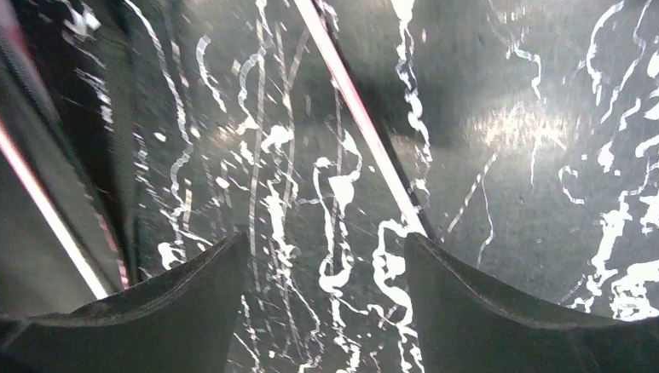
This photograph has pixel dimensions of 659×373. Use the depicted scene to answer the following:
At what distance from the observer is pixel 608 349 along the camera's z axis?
0.145 feet

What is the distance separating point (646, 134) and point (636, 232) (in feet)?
0.180

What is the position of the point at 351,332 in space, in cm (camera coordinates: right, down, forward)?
(1.7, 11.4, 28.6)

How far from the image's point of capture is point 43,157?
0.943 ft

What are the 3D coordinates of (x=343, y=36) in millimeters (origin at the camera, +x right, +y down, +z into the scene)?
(7, -78, 192)

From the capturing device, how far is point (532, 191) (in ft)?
0.654

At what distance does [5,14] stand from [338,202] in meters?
0.252

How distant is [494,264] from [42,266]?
0.386 metres

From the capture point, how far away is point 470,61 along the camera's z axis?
180mm

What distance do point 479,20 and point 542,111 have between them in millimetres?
54

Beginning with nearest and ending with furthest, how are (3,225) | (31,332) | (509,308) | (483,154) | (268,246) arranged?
(31,332) < (509,308) < (483,154) < (268,246) < (3,225)

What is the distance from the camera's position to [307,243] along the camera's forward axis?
0.258m

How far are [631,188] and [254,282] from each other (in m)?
0.249

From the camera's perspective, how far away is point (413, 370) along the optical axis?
0.285 metres

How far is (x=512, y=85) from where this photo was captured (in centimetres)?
18.0

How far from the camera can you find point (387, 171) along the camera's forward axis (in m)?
0.218

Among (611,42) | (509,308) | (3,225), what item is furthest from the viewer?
(3,225)

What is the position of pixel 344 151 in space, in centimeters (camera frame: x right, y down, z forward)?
(0.9, -2.1, 22.0)

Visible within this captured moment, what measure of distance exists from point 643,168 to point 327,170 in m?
0.163

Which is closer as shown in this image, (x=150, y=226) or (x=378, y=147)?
(x=378, y=147)

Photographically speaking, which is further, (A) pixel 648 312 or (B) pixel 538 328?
(A) pixel 648 312

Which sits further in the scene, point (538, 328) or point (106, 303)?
point (106, 303)

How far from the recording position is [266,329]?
12.28 inches
